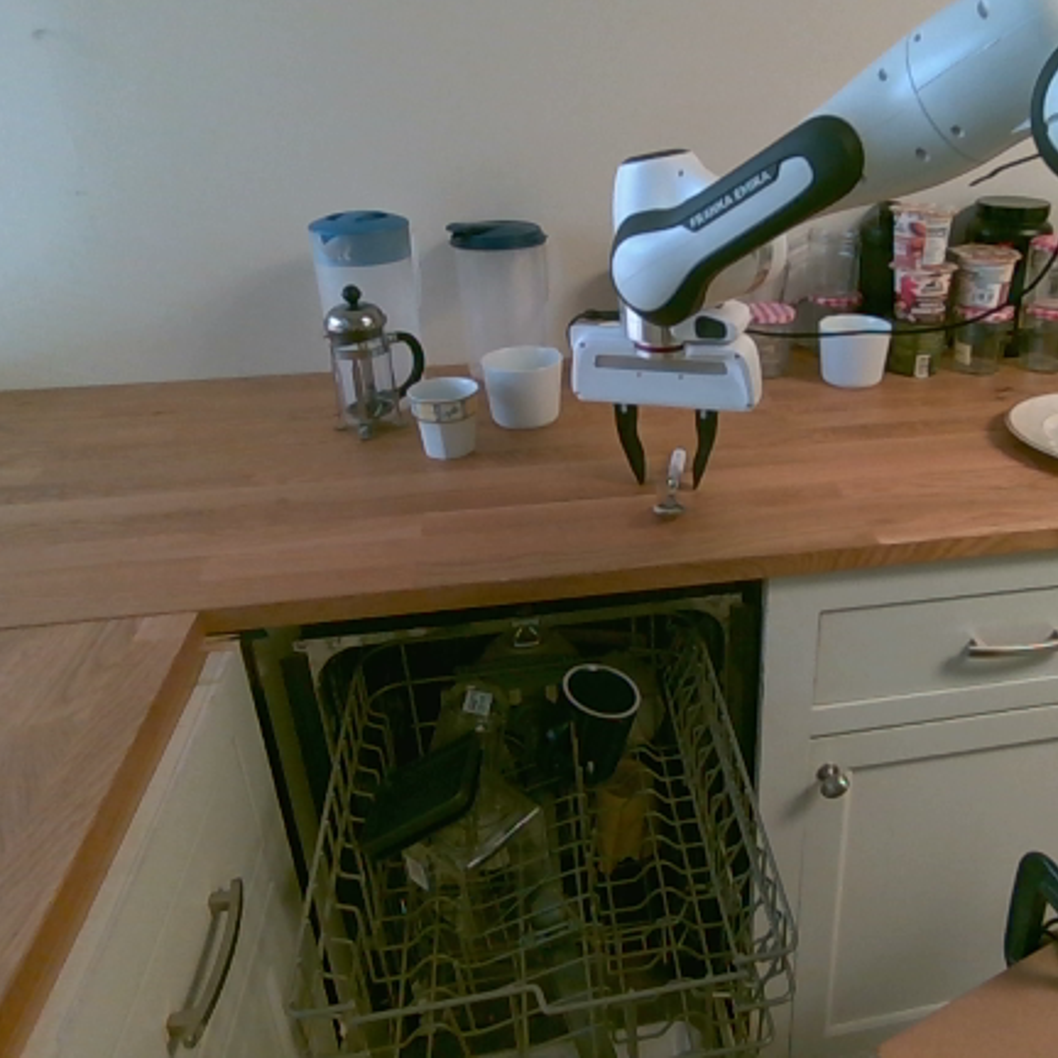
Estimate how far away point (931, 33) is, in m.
0.675
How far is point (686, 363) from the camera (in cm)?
100.0
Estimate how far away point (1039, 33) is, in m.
0.625
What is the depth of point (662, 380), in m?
1.014
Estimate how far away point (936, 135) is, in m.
0.692
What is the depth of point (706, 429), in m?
1.032
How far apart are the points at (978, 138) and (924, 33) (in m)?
0.082
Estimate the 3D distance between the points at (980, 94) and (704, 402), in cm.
43.4
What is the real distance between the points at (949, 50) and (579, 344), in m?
0.485
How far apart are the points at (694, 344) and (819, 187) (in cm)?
28.1
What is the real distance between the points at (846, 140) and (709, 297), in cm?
18.8
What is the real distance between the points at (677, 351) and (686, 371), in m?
0.024
